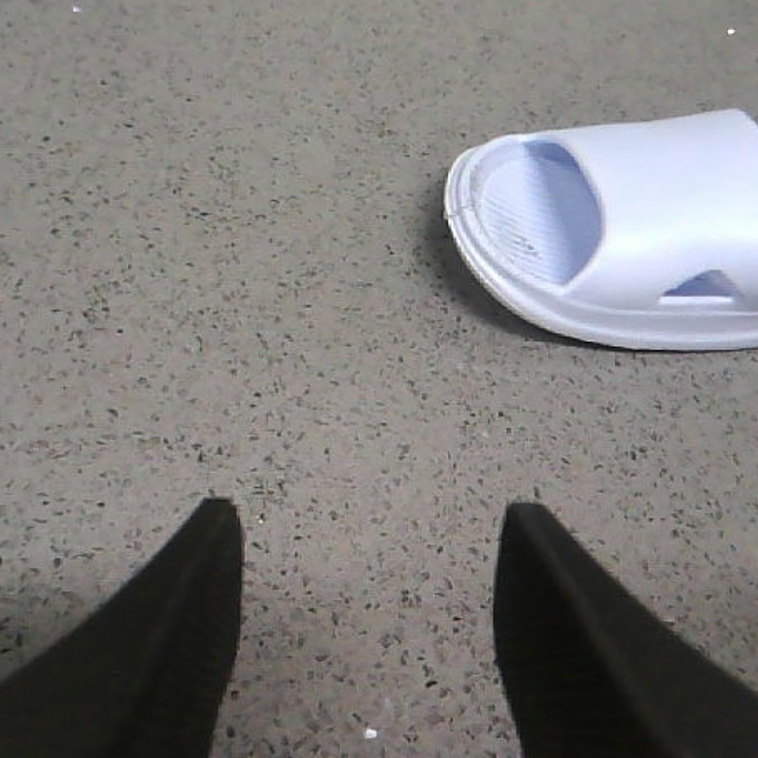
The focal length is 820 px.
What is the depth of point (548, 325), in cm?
28.6
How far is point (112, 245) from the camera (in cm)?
27.0
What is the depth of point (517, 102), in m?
0.381
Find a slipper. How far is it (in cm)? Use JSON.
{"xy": [667, 234], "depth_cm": 28.0}
